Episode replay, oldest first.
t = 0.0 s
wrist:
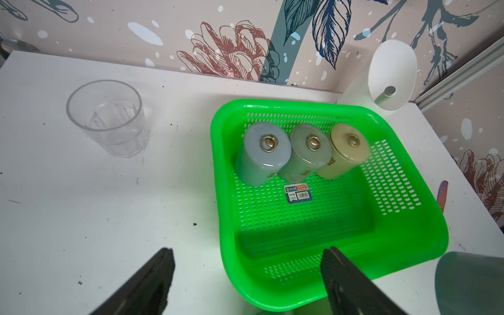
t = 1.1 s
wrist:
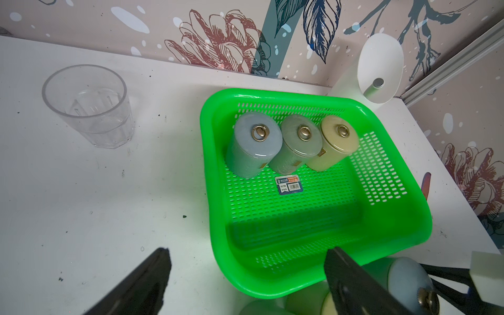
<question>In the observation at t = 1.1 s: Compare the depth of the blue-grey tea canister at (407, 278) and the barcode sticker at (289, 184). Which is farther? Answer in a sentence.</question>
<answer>From the camera's viewpoint, the farther of the blue-grey tea canister at (407, 278) and the barcode sticker at (289, 184) is the barcode sticker.</answer>
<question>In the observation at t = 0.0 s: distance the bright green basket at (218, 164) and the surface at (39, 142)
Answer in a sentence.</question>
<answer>Measured point to point, the bright green basket at (218, 164) and the surface at (39, 142) are 11.4 in apart.</answer>
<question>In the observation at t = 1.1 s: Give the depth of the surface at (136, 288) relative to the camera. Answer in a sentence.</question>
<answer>The surface at (136, 288) appears at a camera distance of 2.6 in.</answer>
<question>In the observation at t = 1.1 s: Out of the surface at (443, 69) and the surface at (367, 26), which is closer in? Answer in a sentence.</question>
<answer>Of the surface at (443, 69) and the surface at (367, 26), the shallower in depth is the surface at (367, 26).</answer>
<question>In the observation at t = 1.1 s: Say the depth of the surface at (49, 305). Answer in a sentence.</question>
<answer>The distance between the camera and the surface at (49, 305) comes out to 7.7 in.</answer>
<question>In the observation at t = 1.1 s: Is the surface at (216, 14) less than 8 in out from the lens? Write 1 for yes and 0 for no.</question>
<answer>0</answer>
